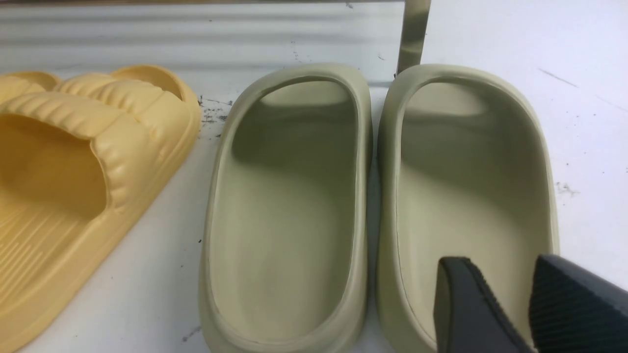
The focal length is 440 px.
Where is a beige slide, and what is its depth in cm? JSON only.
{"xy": [466, 171], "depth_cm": 32.2}
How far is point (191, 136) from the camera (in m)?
0.34
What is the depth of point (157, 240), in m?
0.30
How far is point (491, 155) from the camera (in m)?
0.32
